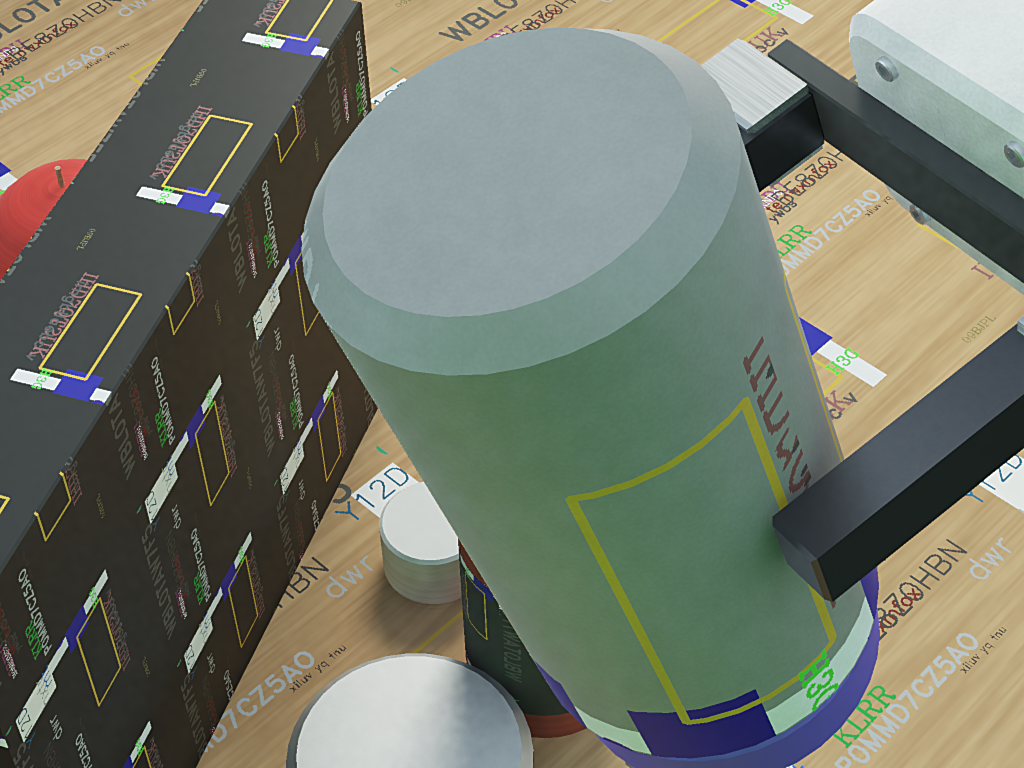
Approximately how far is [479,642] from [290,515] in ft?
0.332

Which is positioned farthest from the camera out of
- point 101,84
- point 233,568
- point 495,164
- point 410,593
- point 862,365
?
point 101,84

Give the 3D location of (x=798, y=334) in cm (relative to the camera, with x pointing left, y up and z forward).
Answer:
(-4.7, 0.8, 31.9)

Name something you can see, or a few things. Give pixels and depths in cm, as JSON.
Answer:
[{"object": "cylinder", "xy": [419, 547], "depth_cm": 73.1}]

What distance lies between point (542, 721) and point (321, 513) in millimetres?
135

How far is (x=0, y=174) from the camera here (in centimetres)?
92.1

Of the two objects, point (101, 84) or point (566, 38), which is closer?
point (566, 38)

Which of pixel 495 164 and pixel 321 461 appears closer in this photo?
pixel 495 164

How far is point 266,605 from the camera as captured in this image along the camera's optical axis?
733mm

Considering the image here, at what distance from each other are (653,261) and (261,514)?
17.66 inches

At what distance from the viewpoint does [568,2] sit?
100.3 cm

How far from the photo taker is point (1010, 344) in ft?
1.073

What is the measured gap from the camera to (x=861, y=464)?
322mm

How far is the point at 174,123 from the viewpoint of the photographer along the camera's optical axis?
2.107 ft

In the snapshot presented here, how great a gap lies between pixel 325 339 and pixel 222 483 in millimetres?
90

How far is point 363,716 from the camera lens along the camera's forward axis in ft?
2.204

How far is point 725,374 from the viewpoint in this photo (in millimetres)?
295

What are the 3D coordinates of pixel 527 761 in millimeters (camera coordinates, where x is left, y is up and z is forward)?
(-5, -129, 661)
